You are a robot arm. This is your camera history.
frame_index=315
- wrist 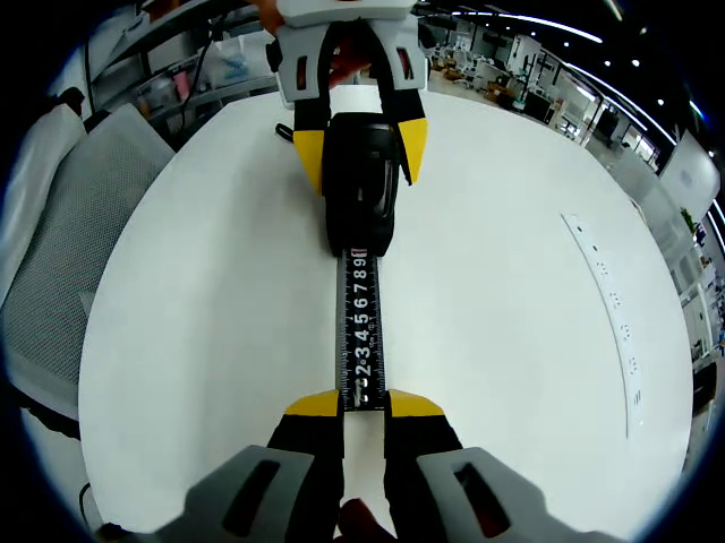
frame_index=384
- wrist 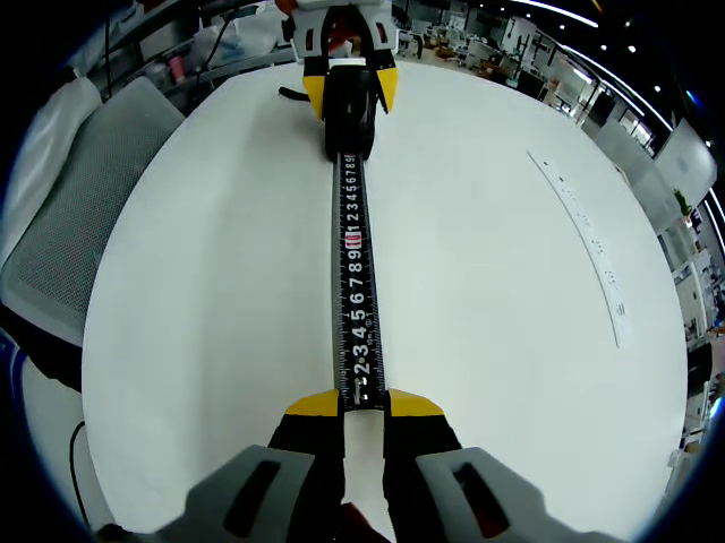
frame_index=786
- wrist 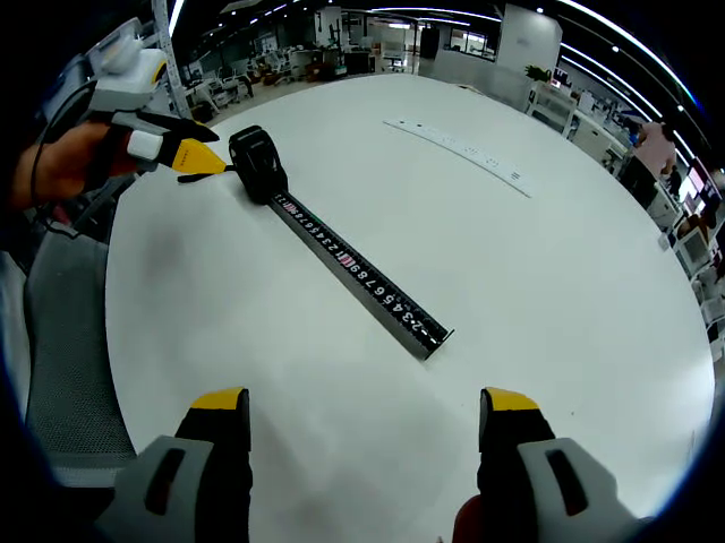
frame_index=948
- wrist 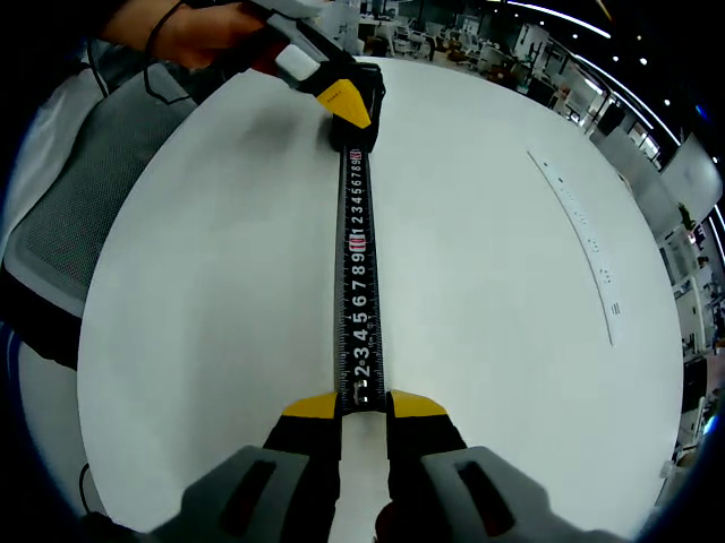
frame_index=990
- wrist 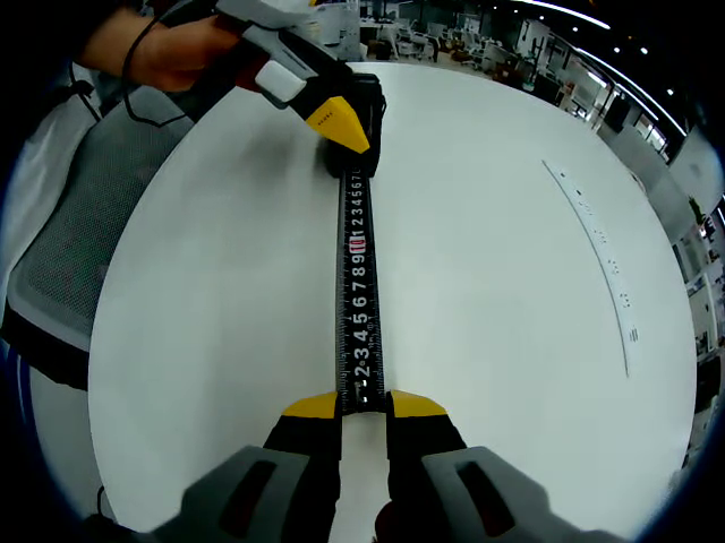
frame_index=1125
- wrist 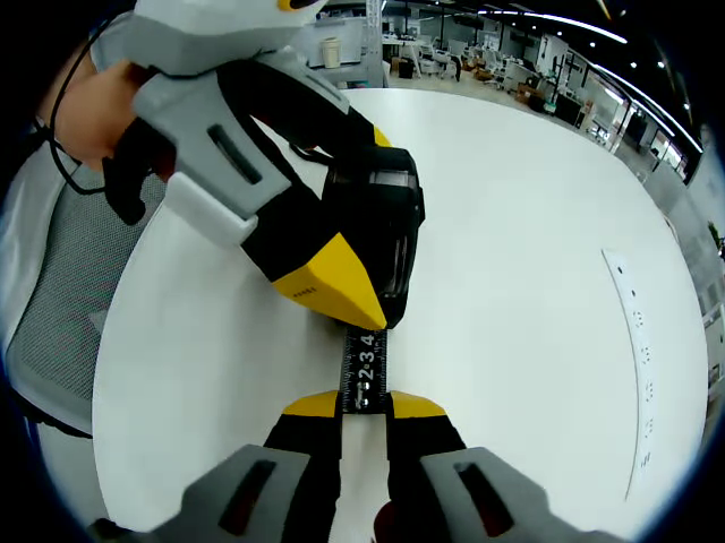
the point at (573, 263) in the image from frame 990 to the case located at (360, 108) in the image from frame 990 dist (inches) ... 9.5
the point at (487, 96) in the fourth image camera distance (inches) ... 14.9
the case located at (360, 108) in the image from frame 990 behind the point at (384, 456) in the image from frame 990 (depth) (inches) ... 1.4
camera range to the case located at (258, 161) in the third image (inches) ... 8.7
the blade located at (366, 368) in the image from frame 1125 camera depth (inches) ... 4.6
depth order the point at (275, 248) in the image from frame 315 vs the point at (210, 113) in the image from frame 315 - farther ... point at (210, 113) in the image from frame 315
